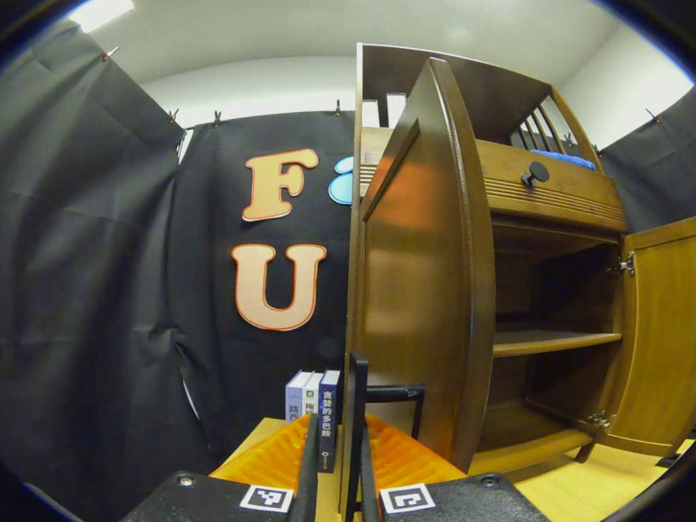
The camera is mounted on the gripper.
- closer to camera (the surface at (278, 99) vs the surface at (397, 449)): the surface at (397, 449)
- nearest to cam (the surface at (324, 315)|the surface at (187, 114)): the surface at (324, 315)
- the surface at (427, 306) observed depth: 0.119m
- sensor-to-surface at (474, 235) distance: 0.094m
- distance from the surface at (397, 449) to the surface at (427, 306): 0.072m
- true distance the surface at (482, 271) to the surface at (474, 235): 0.015m
